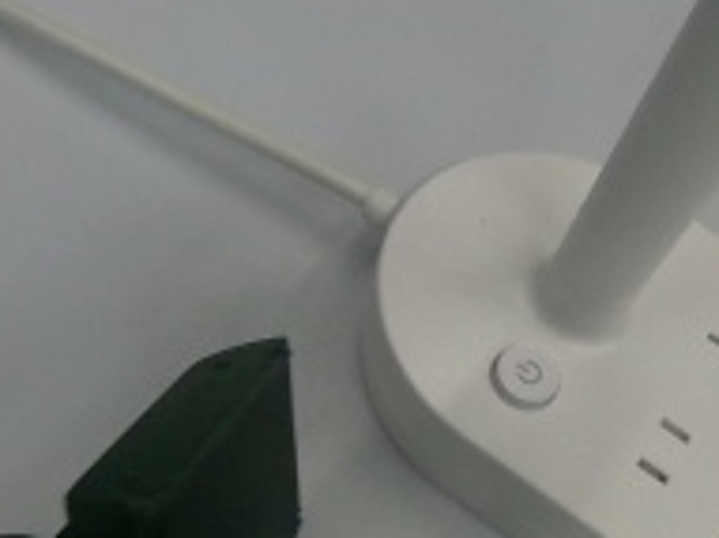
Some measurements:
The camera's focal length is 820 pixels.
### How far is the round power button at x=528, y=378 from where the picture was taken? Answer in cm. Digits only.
18.5

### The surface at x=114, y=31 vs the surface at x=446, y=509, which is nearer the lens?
surface at x=446, y=509

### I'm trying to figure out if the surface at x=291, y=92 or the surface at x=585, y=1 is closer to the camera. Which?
surface at x=291, y=92

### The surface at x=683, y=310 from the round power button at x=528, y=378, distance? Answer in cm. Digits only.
5.2

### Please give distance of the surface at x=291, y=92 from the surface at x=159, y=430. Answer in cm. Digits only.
20.4

